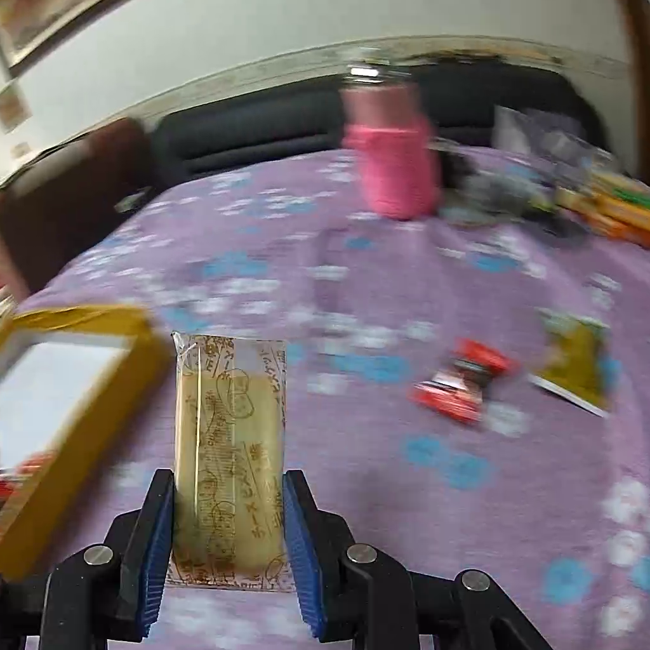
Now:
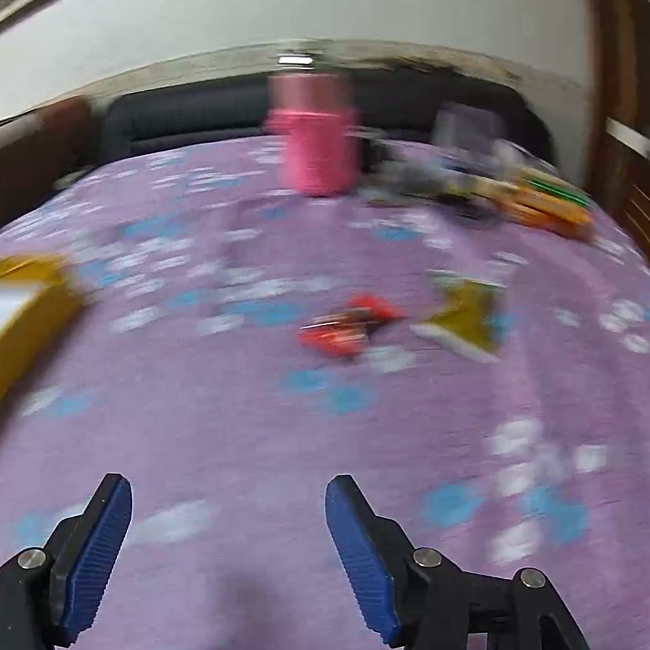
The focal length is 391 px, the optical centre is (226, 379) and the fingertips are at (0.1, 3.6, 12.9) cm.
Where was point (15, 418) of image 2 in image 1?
[108, 494]
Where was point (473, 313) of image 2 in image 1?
[586, 361]
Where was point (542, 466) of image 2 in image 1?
[649, 533]
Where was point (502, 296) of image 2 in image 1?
[608, 336]
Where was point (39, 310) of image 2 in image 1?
[126, 373]
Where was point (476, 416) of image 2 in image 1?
[592, 482]
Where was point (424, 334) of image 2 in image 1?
[539, 389]
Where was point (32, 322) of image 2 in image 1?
[121, 387]
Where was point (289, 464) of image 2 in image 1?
[418, 549]
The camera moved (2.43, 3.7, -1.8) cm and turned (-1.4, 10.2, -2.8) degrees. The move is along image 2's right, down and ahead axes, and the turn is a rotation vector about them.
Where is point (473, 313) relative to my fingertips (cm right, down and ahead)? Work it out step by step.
Match in image 1: (586, 361)
Lens distortion: too large to triangulate
Depth ≈ 21.9 cm
Right of the camera ≈ 16.3 cm
Down from the camera ≈ -4.4 cm
From the fingertips = (right, down, depth) − fingertips = (16.3, -4.4, 21.9) − (0.1, 3.6, 12.9) = (16.2, -8.0, 9.0) cm
Between the fingers? no
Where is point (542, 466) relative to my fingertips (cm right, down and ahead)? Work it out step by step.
Match in image 1: (649, 533)
Lens distortion: too large to triangulate
Depth ≈ 14.6 cm
Right of the camera ≈ 16.0 cm
Down from the camera ≈ 4.4 cm
From the fingertips = (right, down, depth) − fingertips = (16.0, 4.4, 14.6) − (0.1, 3.6, 12.9) = (15.9, 0.8, 1.7) cm
Between the fingers? no
